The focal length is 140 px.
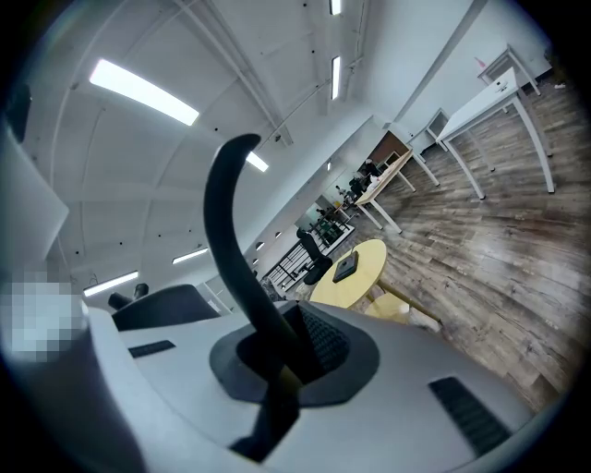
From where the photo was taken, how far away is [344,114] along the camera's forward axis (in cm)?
369.6

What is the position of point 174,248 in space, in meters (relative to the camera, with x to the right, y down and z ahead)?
(-4.252, 0.525, 4.023)

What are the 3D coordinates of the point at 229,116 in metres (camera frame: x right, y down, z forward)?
(-1.349, -2.406, 2.201)

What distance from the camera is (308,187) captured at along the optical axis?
584.8 centimetres

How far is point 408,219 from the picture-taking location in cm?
197.8

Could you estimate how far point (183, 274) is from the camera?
14.792ft

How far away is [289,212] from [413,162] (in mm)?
5415

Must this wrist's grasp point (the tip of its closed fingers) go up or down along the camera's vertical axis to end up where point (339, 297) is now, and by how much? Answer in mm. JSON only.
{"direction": "down", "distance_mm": 273}

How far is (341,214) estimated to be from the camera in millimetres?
5708

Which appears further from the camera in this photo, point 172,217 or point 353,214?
point 353,214

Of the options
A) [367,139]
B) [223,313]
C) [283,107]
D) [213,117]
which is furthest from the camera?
[367,139]

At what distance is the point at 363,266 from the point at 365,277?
0.366 feet

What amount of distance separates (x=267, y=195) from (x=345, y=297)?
4579 mm

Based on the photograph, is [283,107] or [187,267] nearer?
[283,107]

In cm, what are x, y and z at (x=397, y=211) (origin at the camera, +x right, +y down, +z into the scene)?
(216.8, -48.9, 255.6)

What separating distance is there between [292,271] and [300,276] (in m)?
0.44

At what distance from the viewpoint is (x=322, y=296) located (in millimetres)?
835

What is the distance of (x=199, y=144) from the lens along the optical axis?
2.26 metres

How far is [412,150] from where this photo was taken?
1.71 m

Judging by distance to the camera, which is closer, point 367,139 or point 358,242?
point 358,242

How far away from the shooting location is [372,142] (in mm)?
4776

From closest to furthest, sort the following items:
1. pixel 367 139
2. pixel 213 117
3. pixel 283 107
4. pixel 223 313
pixel 213 117, pixel 283 107, pixel 223 313, pixel 367 139

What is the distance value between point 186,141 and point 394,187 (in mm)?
5626

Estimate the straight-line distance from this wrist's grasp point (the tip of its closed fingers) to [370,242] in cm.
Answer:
92.3

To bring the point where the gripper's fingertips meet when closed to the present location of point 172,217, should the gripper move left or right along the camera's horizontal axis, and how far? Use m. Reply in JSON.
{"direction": "left", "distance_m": 3.399}

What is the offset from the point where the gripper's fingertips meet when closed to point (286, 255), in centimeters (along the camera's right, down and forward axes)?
(-32.0, 75.9, 515.2)

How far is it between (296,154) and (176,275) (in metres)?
6.28
